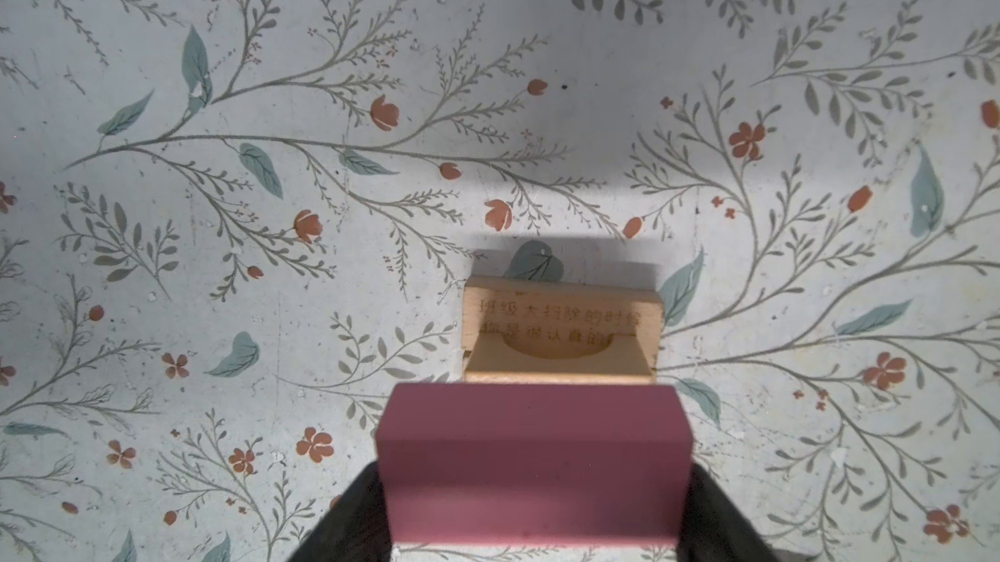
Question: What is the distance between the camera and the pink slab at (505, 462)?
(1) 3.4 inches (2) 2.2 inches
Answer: 1

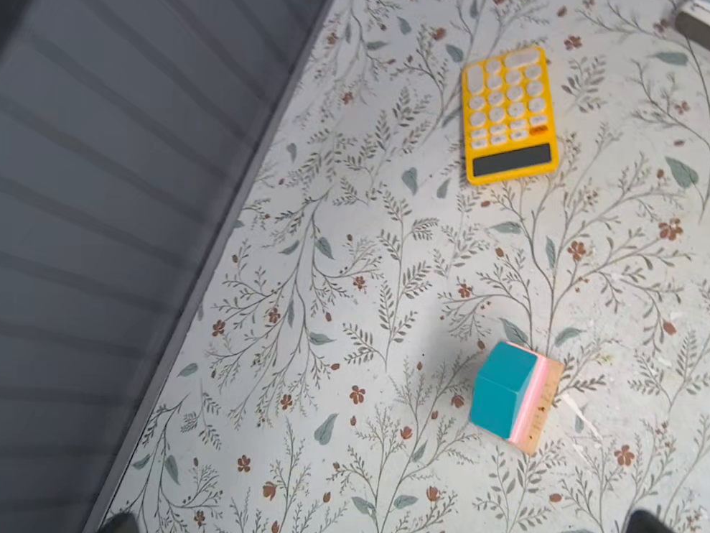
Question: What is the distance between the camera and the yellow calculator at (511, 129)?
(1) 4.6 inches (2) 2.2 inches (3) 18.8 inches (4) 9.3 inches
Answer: 3

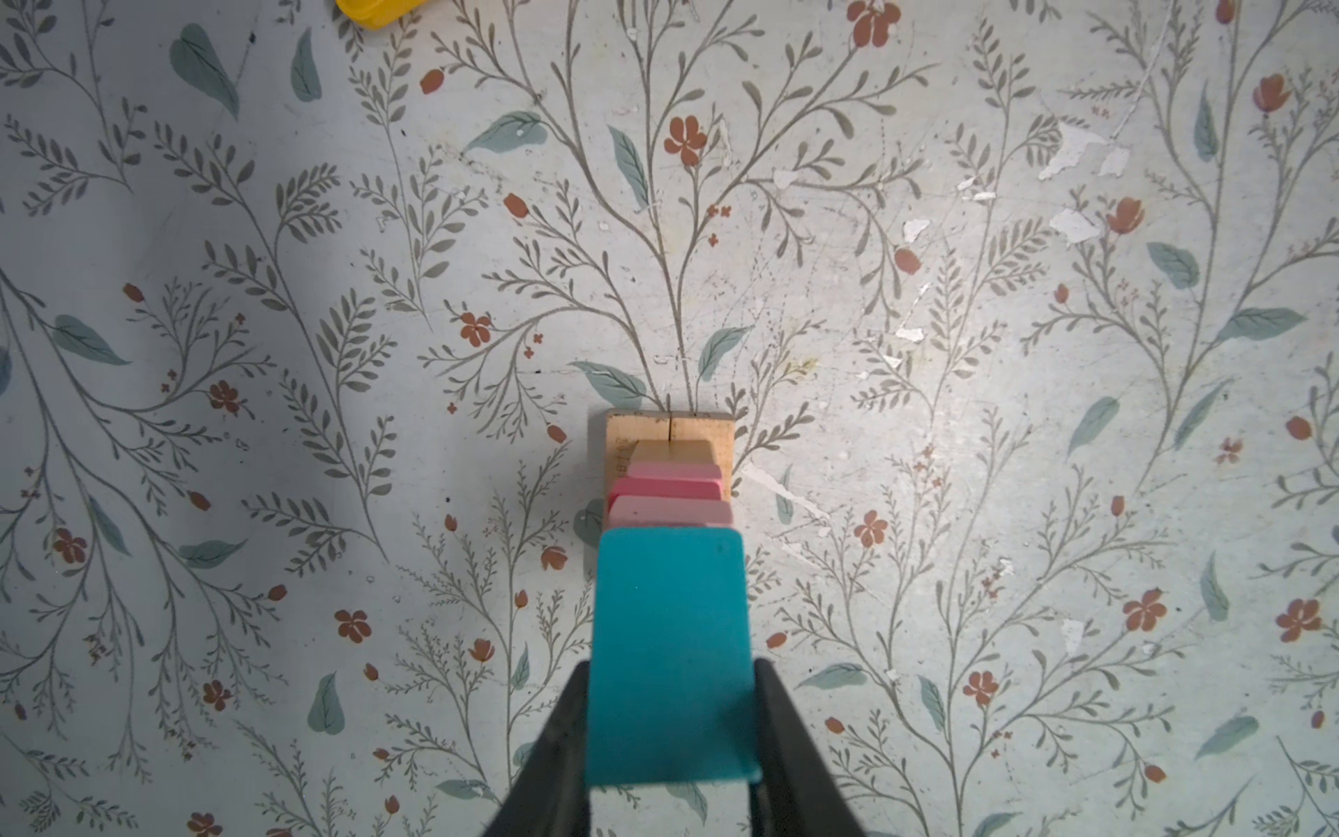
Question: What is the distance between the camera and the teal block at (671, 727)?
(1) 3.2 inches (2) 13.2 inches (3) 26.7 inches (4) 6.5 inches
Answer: 1

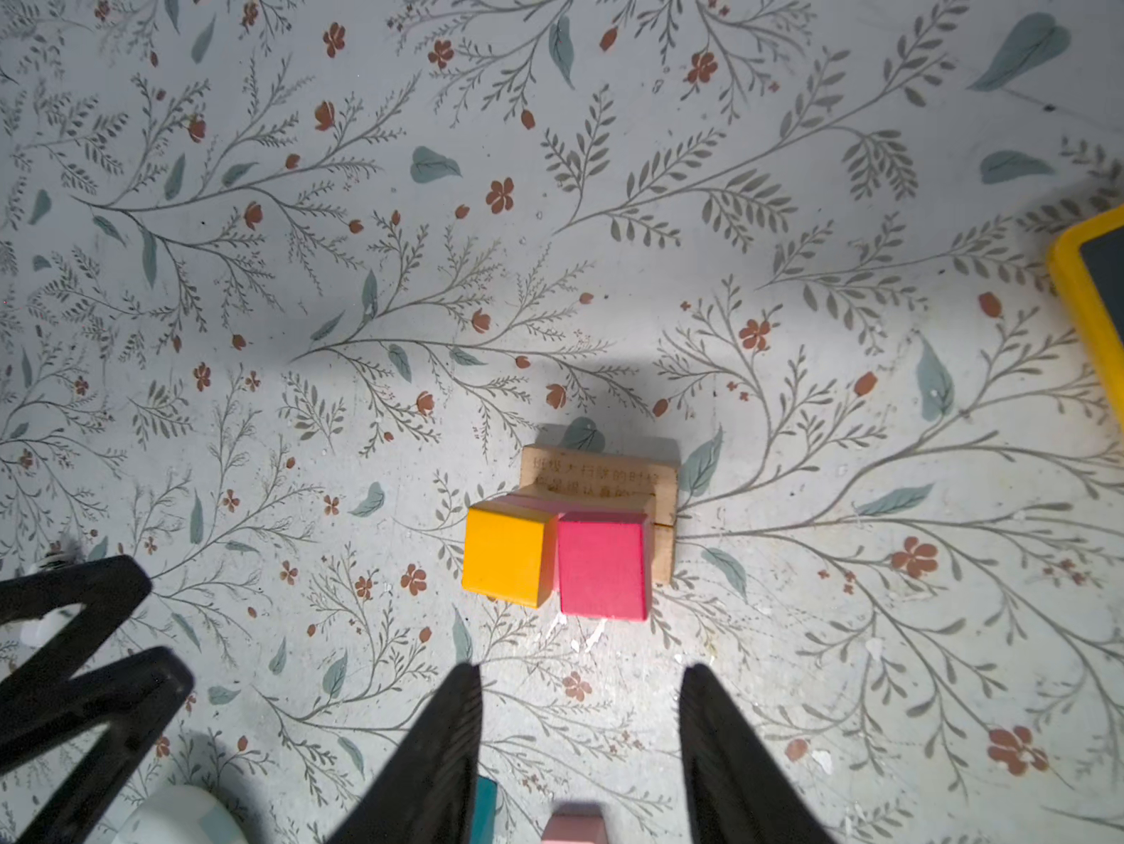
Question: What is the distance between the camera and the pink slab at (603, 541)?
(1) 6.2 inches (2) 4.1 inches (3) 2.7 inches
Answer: 1

